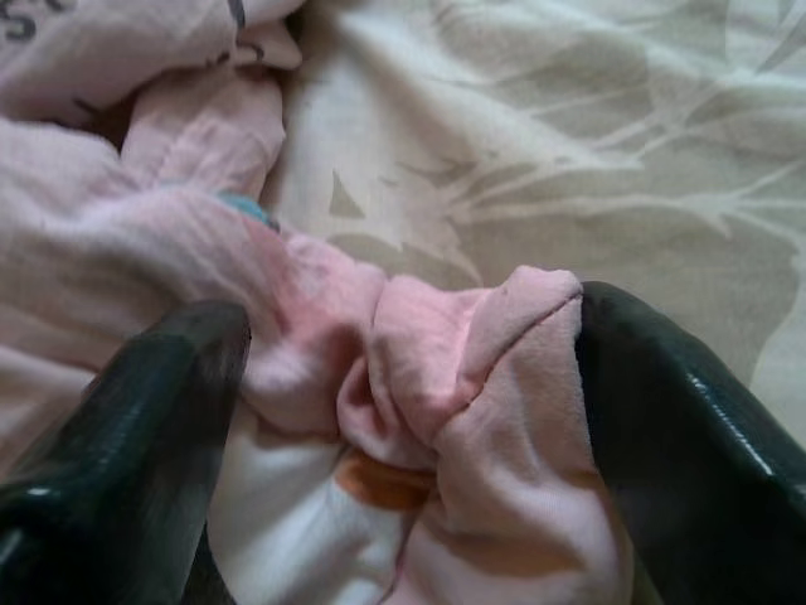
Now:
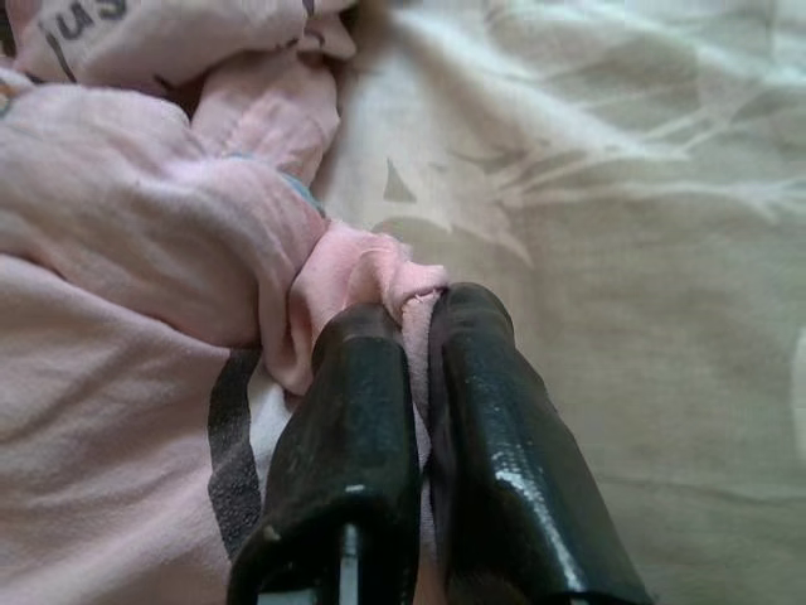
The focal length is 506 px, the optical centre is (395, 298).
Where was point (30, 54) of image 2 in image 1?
out of view
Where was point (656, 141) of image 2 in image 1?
[608, 149]
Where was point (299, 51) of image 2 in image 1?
[235, 65]
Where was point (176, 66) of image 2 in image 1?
[98, 88]
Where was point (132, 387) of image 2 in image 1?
hidden
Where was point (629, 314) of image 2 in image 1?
hidden
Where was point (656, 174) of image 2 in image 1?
[608, 185]
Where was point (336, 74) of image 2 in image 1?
[283, 84]
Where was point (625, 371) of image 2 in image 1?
hidden
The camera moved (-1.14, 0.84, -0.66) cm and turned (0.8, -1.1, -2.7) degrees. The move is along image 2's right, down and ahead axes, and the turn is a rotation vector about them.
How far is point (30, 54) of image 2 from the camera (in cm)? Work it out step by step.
In image 1: out of view, so can't triangulate
Depth by eye ≈ 13.2 cm
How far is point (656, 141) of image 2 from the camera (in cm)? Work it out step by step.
In image 1: (608, 149)
Lens distortion: small
Without the rotation = (608, 149) rotated by (-0.8, 1.1, 2.7) degrees = (625, 166)
Parallax in x = 625 - 656 = -31 px
Pixels from centre = 625 - 395 = 230 px
Depth = (focal length × move right - pixels from centre × move ahead) / parallax = (506 × (-1.14) - 230 × (-0.66)) / (-31) = (-576.84 - (-151.8)) / (-31) = -425.04 / (-31) = 13.7 cm
